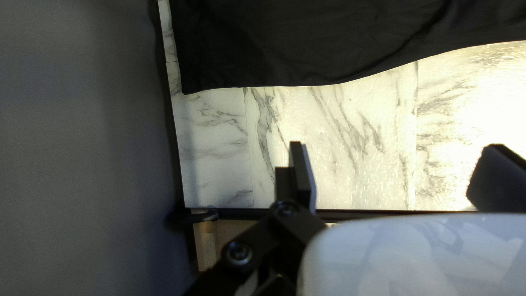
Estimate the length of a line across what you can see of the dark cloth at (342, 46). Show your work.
Physical span ≈ 50.7 cm
Edge pixels: (176, 46), (467, 46)
Span in the image = 467 - 176 = 291 px
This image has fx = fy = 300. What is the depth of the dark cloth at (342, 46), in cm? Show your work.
Distance = focal length * physical span / span in the image = 300 * 50.7 / 291 = 52.3 cm
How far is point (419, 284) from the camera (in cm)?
6.1
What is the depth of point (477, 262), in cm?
6.5
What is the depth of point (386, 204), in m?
0.553
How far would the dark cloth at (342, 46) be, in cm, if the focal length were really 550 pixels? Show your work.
Distance = focal length * physical span / span in the image = 550 * 50.7 / 291 = 95.8 cm
